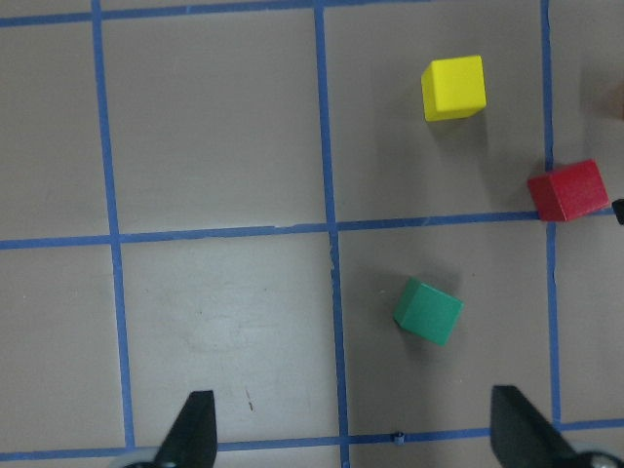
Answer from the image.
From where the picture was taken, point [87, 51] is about 19 in away.
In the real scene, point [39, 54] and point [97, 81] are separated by 3 in, point to point.
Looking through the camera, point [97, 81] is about 19 in away.
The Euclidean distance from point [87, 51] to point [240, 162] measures 8 in.
